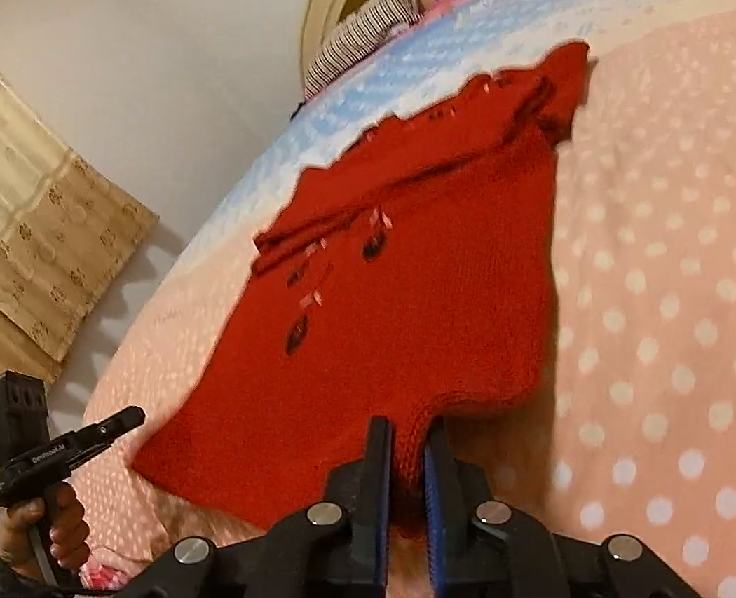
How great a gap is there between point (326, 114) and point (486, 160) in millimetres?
925

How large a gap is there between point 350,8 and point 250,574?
221.5 centimetres

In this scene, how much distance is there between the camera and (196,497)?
291 mm

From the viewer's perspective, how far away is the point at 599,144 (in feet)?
0.74

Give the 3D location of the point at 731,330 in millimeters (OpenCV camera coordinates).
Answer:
(130, 10, 114)

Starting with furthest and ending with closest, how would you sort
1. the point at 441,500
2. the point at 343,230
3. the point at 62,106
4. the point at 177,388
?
the point at 62,106 → the point at 177,388 → the point at 343,230 → the point at 441,500

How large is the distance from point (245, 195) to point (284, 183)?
321 millimetres

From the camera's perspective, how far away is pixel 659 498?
107 millimetres

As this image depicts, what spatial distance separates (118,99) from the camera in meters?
1.88

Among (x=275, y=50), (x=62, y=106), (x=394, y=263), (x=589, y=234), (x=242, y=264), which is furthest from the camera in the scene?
(x=275, y=50)

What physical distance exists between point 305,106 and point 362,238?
1.52 meters

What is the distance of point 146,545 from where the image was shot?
1.415 ft

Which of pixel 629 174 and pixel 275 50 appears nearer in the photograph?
pixel 629 174

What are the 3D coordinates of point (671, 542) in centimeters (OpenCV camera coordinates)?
(9.5, 7.7, 9.5)

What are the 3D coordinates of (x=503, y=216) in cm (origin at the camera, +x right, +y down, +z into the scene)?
(7.9, -4.9, 24.1)

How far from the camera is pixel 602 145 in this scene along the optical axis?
0.22 metres

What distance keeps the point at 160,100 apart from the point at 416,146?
2312 mm

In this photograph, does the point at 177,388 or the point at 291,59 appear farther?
the point at 291,59

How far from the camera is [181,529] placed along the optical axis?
388 millimetres

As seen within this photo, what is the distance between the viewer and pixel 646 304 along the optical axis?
14.8 centimetres

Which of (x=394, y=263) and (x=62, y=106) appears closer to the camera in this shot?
(x=394, y=263)

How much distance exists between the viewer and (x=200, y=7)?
193.8 cm

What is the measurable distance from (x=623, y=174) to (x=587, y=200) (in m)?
0.03
